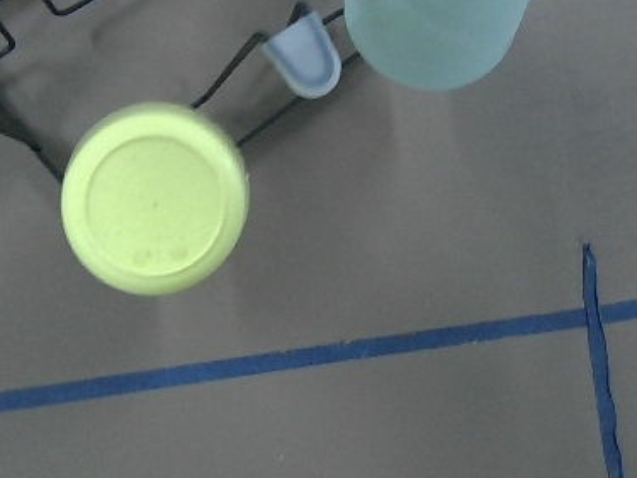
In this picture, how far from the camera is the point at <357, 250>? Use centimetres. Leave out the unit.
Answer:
41.7
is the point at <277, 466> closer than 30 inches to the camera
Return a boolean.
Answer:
True
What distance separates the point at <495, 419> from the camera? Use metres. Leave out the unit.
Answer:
0.423
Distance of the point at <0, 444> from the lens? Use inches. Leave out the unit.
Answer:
15.8
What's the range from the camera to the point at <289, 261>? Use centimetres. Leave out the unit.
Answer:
41.4
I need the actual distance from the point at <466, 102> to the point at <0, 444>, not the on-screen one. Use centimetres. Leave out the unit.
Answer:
29.8
